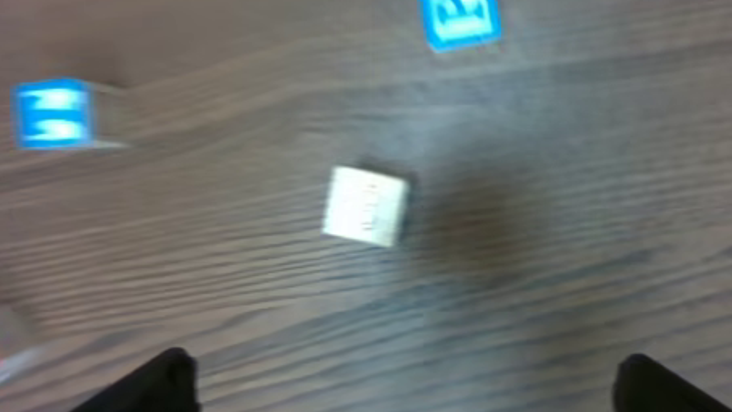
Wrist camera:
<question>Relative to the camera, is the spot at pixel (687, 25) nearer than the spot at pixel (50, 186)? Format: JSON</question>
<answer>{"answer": true}</answer>
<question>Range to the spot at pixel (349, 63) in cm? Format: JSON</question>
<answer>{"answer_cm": 25.5}</answer>
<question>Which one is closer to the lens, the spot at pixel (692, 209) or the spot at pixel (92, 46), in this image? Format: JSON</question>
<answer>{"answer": "spot at pixel (692, 209)"}</answer>
